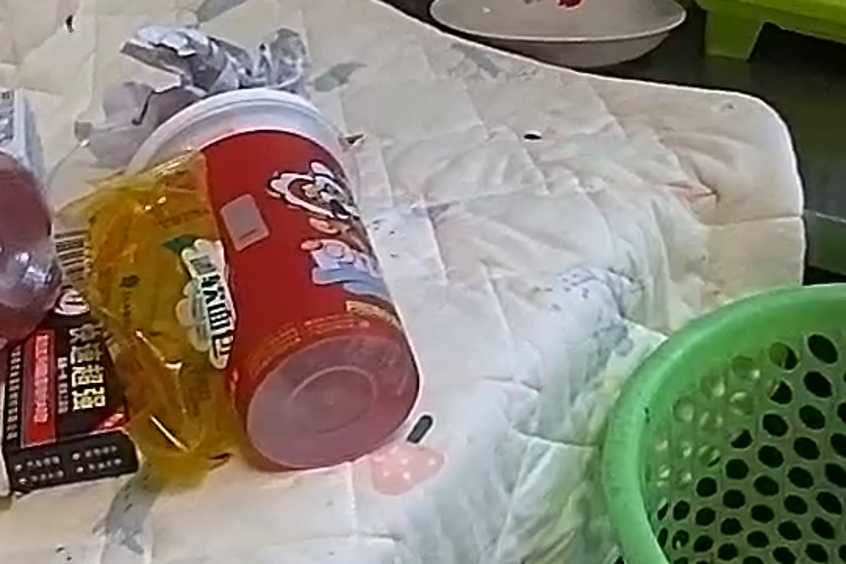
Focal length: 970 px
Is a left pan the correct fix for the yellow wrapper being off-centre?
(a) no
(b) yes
b
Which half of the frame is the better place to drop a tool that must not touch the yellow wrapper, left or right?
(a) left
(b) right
b
